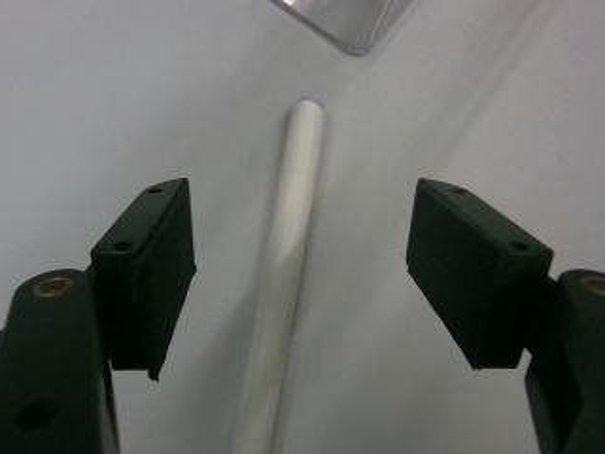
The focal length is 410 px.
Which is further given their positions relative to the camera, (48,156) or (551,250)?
(48,156)

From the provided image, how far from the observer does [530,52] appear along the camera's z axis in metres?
0.174

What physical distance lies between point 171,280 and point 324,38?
12.7cm

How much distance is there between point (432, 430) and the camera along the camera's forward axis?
0.483 feet

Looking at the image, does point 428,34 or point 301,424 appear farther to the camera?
point 428,34

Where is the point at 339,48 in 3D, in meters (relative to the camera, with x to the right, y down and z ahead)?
(0.015, -0.073, 0.168)

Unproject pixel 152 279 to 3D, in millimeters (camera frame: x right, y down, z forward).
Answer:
(-28, 10, 74)

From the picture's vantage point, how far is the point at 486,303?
0.263 ft

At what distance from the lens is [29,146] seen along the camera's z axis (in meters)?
0.153

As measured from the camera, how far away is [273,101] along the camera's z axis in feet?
0.534

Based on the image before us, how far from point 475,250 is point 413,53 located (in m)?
0.115

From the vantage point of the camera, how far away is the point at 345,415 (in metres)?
0.146

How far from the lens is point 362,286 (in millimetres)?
154

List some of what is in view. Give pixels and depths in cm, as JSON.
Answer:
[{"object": "pen", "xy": [290, 256], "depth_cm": 14.4}, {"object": "holder", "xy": [346, 19], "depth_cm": 17.0}]

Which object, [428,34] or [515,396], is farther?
[428,34]

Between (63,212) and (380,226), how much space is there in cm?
12.1

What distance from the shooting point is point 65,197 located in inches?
5.94

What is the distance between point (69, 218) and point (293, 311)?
92 millimetres
